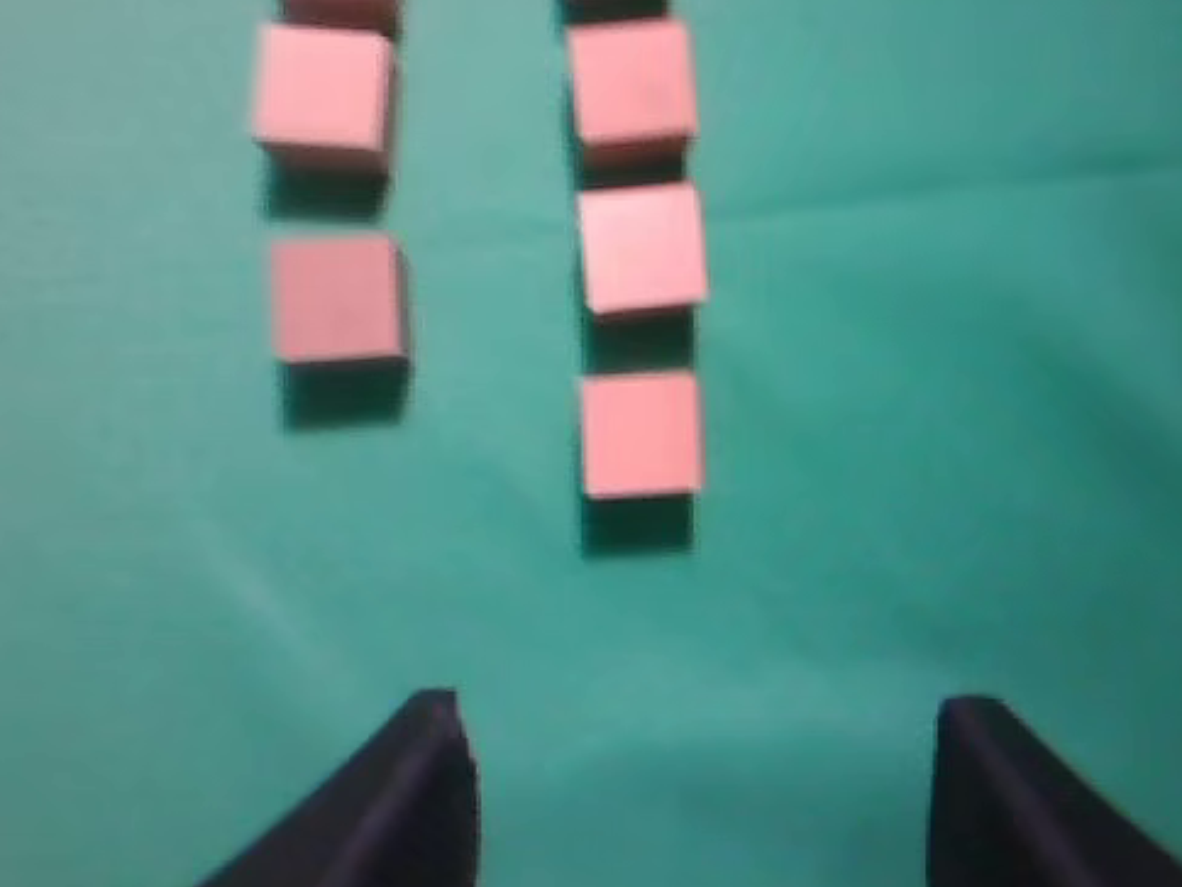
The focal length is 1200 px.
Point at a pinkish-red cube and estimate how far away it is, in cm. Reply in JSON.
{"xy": [643, 243], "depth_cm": 30.7}
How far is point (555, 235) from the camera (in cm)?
33.0
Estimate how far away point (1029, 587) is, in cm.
33.6
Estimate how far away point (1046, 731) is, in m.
0.334
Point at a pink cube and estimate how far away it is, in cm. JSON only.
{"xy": [638, 416], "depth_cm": 30.1}
